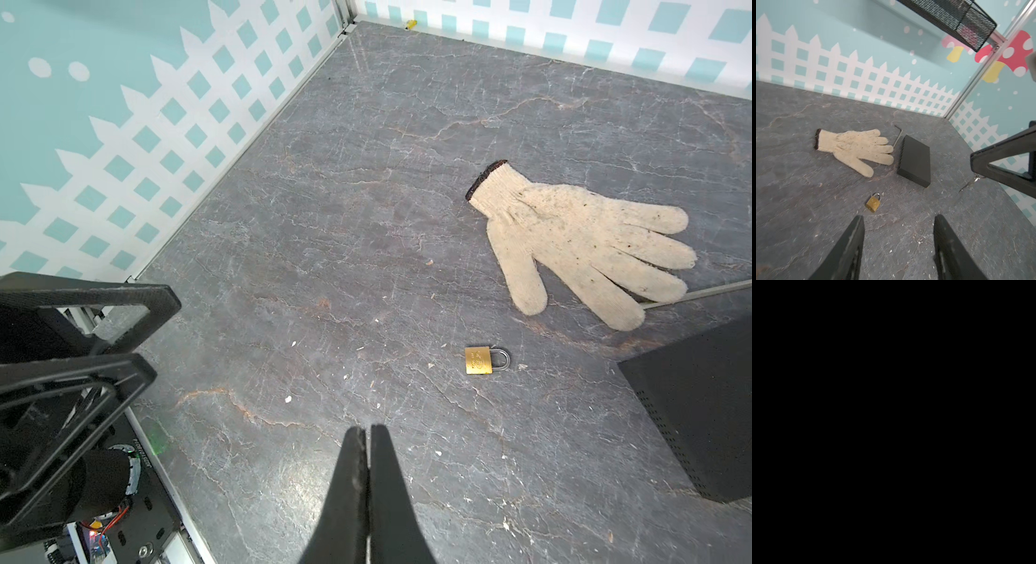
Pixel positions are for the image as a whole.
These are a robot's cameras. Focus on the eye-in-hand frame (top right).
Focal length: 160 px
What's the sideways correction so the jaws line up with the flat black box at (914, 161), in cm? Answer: right 5.6 cm
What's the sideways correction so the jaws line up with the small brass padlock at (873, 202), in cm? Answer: left 5.0 cm
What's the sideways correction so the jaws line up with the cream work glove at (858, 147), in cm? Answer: left 10.7 cm
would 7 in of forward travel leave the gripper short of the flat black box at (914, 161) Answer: yes
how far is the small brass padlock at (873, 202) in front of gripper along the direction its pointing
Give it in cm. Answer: 18.5 cm
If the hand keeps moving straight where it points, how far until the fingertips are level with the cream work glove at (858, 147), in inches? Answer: 12.5 in
